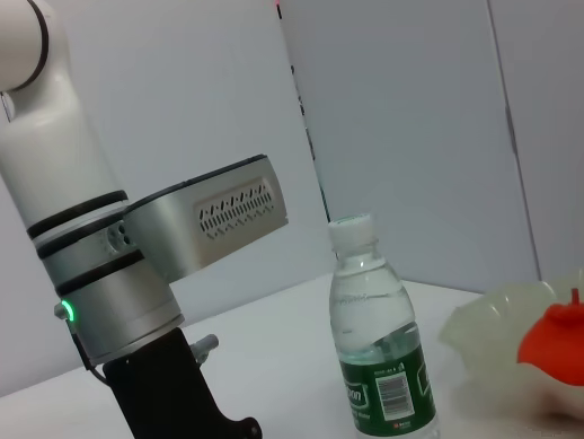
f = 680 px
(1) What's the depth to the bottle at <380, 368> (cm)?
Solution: I'd say 46.2 centimeters.
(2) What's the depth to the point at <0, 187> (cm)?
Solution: I'd say 86.5 centimeters.
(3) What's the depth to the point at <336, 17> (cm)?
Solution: I'd say 89.1 centimeters.
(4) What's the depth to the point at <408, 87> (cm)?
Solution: I'd say 80.6 centimeters.
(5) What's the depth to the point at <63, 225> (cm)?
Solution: I'd say 38.5 centimeters.
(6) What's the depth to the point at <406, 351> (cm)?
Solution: I'd say 46.5 centimeters.
